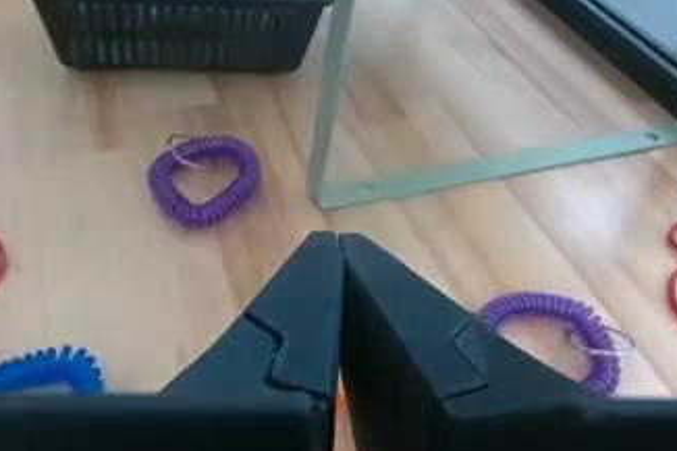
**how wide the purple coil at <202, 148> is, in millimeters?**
I'd estimate 49 mm.

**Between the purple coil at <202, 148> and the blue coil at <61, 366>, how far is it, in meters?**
Close to 0.124 m.

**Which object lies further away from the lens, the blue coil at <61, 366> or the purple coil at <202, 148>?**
The more distant is the purple coil.

